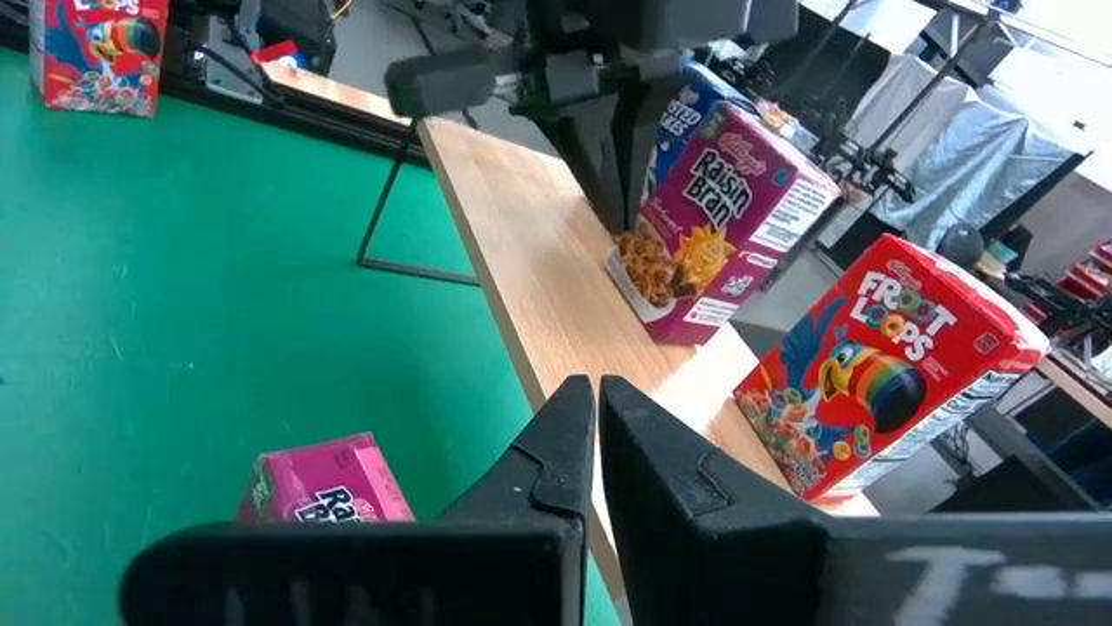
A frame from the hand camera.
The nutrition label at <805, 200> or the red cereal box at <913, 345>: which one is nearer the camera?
The red cereal box.
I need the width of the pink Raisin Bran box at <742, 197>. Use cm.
~8.1 cm.
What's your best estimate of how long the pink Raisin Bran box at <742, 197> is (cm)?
~12.3 cm.
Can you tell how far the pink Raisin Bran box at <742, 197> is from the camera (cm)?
~29.2 cm.
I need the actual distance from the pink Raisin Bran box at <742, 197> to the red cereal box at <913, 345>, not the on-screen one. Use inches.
~4.2 in.
